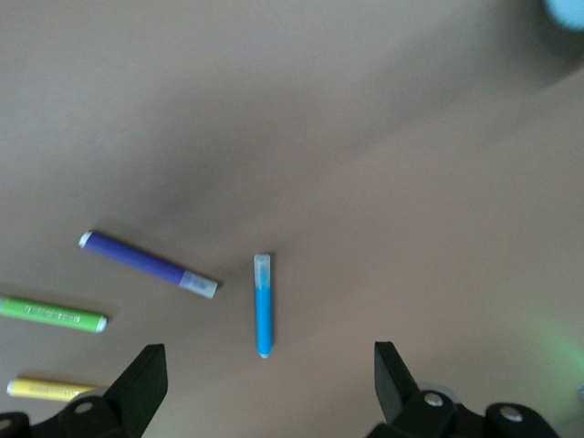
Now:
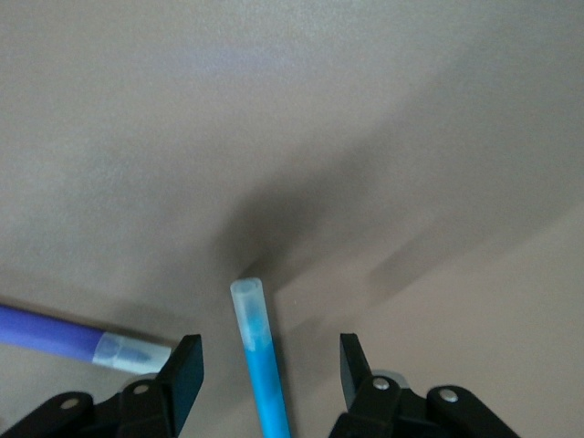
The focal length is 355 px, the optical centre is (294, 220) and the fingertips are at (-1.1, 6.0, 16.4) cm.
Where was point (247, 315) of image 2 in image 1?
[260, 272]
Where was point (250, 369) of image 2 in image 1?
[256, 299]
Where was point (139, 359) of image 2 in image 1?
[201, 287]
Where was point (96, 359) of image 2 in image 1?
[181, 284]
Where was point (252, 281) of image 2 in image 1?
[265, 256]
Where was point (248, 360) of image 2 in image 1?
[256, 295]
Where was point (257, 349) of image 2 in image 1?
[262, 289]
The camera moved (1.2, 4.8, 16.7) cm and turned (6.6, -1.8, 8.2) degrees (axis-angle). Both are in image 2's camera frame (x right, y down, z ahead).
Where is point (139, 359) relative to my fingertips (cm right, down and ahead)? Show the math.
Same point in image 1: (201, 287)
Lens distortion: small
Without the rotation = (201, 287) rotated by (-6.6, 1.8, -8.2) degrees = (224, 342)
Disparity in x = 224 - 139 = 85 px
Pixels from centre = 224 - 294 = -70 px
Depth = (focal length × move right - pixels from centre × move ahead) / disparity = (355 × 1.2 - (-70) × 16.7) / 85 = (426 - (-1169)) / 85 = 1595 / 85 = 18.8 cm
Right of the camera ≈ -8.3 cm
Down from the camera ≈ 7.5 cm
From the fingertips = (right, down, depth) - fingertips = (-8.3, 7.5, 18.8) - (-1.1, 6.0, 16.4) = (-7.2, 1.5, 2.4) cm
Is that point where the fingertips would close? no
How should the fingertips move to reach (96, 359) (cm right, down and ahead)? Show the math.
Same point in image 1: (181, 284)
Lens distortion: small
Without the rotation = (181, 284) rotated by (-6.6, 1.8, -8.2) degrees = (203, 342)
Disparity in x = 203 - 96 = 107 px
Pixels from centre = 203 - 294 = -91 px
Depth = (focal length × move right - pixels from centre × move ahead) / disparity = (355 × 1.2 - (-91) × 16.7) / 107 = (426 - (-1519.7)) / 107 = 1945.7 / 107 = 18.2 cm
Right of the camera ≈ -10.3 cm
Down from the camera ≈ 7.2 cm
From the fingertips = (right, down, depth) - fingertips = (-10.3, 7.2, 18.2) - (-1.1, 6.0, 16.4) = (-9.2, 1.2, 1.8) cm
Is that point where the fingertips would close? no
